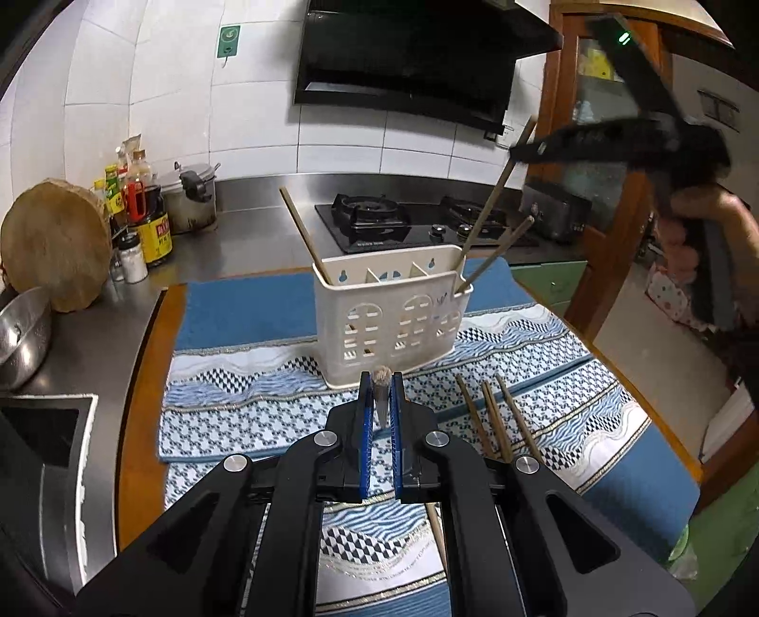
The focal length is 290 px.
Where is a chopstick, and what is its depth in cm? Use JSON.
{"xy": [309, 243], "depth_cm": 27.9}
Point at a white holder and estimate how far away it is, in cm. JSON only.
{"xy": [393, 309], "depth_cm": 30.3}
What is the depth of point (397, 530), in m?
0.212
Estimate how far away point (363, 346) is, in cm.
31.9
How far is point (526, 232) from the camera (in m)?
1.081
